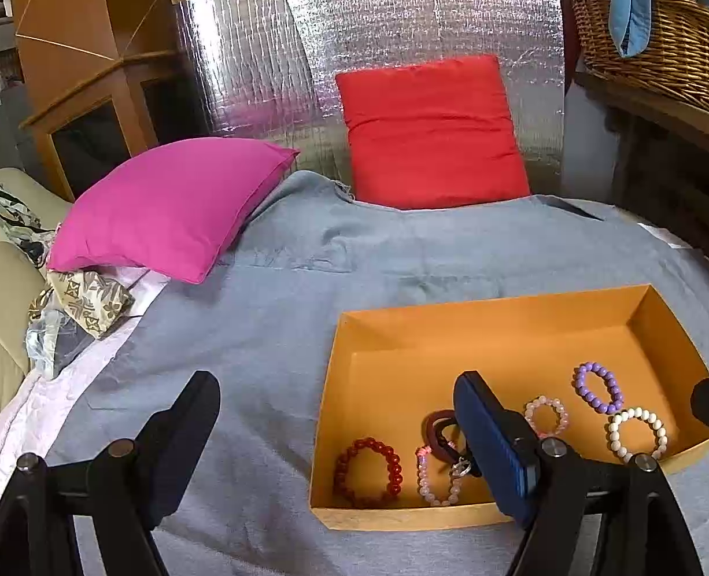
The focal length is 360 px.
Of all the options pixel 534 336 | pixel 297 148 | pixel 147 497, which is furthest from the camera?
pixel 297 148

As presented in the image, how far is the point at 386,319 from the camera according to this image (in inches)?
13.99

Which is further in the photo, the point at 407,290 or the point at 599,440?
the point at 407,290

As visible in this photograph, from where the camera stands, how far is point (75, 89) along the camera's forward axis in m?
0.567

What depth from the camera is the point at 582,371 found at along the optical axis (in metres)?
0.301

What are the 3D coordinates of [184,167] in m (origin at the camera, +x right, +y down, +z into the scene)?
(-0.272, -0.194, 0.501)

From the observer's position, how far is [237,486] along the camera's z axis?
0.900 feet

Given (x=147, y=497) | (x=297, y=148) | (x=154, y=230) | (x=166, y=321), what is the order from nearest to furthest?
(x=147, y=497) < (x=154, y=230) < (x=166, y=321) < (x=297, y=148)

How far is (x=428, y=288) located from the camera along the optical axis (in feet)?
1.511

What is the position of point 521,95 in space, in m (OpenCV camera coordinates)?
(0.449, -0.500, 0.760)

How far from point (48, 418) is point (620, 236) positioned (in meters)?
0.965

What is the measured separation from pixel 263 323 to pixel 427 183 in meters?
0.456

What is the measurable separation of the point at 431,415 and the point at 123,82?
2.897ft

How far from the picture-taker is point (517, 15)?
0.619 m

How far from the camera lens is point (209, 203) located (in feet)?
1.492

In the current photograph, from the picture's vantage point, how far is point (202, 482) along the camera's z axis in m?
0.277

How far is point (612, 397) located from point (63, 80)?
3.965ft

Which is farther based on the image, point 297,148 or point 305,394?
point 297,148

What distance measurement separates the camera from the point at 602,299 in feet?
1.044

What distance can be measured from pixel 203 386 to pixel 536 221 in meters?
0.616

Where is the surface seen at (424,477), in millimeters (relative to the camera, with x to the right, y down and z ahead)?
(59, 156, 259)

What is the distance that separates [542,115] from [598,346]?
2.410ft

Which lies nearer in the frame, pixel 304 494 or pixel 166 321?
pixel 304 494
